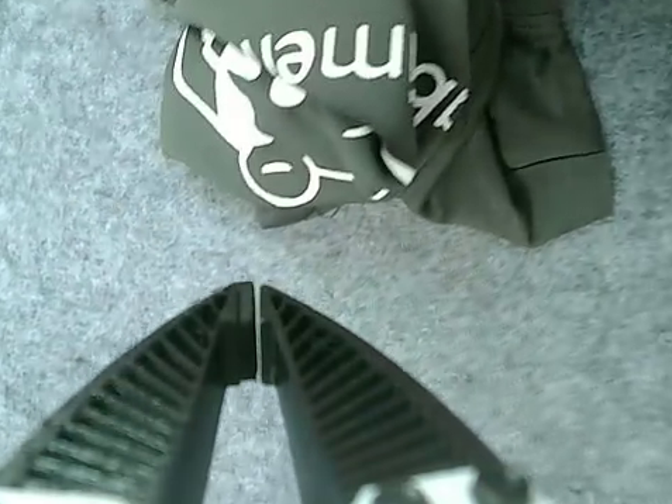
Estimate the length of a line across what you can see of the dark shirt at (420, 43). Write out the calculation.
Physical size ≈ 14.4 cm
Endpoints: (162, 100), (562, 13)
Size in pixels = √((562 - 162)² + (100 - 13)²) = 409 px
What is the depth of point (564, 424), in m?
0.25
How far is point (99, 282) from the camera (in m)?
0.29
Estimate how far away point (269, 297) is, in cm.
13.0
